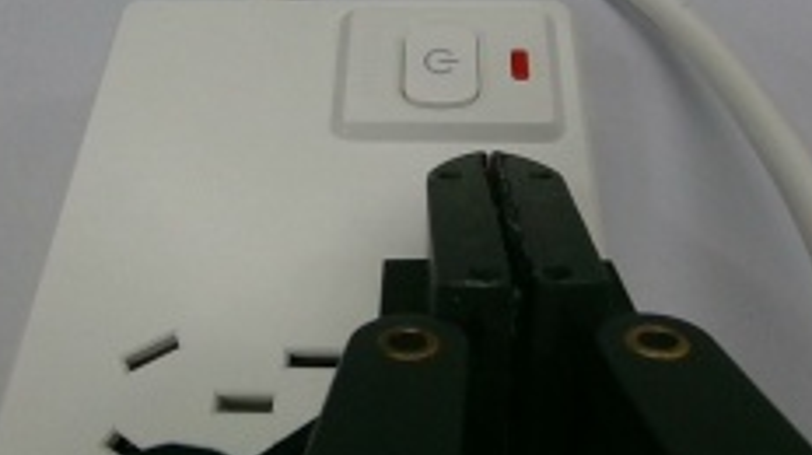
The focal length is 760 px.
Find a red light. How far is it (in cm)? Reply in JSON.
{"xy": [523, 68], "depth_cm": 13.1}
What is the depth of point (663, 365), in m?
0.065
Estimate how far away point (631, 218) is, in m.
0.145
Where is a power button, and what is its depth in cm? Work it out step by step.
Position in the image: (439, 68)
Endpoints: (404, 66), (477, 66)
Span in the image = 477 - 404 = 73 px
True span ~ 1.3 cm
Distance = focal length * true span / span in the image = 760 * 1.3 / 73 = 13.5 cm
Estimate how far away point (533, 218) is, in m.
0.085
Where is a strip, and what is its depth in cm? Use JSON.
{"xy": [208, 187], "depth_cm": 12.0}
